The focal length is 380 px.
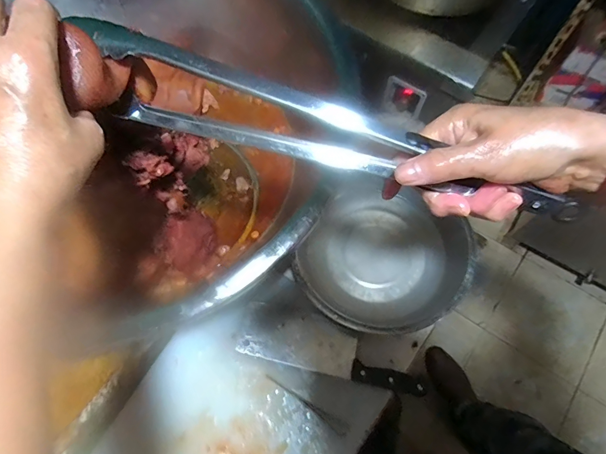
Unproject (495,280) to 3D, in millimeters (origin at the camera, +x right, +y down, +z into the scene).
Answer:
(671, 186, 1328)

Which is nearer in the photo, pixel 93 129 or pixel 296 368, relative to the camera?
pixel 93 129

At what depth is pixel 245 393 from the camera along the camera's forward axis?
578 mm

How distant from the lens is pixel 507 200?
0.28 meters

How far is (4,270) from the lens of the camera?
0.574 feet

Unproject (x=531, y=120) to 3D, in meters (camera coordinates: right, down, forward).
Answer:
(0.146, -0.068, 0.243)

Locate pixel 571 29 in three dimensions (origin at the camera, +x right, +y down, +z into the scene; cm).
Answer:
(83.7, -61.6, 119.4)

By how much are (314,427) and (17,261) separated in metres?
0.49

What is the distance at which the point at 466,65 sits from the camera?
1.15m

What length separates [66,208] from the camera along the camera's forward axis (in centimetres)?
20.7

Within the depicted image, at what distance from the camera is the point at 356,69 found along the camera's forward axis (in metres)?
1.31

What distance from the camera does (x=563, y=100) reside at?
1.43 metres

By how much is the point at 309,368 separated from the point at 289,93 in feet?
1.44

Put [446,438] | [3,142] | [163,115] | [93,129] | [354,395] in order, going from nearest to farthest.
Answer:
[3,142]
[93,129]
[163,115]
[354,395]
[446,438]

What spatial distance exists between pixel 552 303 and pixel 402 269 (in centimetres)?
97.0

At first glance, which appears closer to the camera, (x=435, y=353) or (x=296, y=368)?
(x=296, y=368)

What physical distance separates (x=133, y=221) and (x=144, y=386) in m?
0.27

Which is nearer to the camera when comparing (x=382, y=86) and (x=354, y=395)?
(x=354, y=395)

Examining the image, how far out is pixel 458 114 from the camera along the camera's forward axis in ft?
0.90

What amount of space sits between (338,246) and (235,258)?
177 millimetres

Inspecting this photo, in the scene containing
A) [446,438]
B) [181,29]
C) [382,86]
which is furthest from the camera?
[382,86]

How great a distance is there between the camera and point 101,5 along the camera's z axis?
70.1cm

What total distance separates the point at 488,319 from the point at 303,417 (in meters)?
0.96
